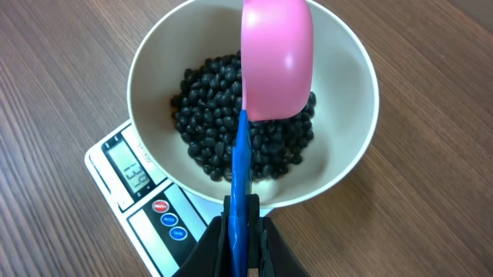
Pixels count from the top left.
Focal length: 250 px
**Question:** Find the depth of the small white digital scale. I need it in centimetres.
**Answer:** Roughly 21.8 cm.

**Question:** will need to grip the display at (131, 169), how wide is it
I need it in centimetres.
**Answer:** Maybe 1.8 cm.

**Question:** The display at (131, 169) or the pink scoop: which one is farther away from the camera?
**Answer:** the display

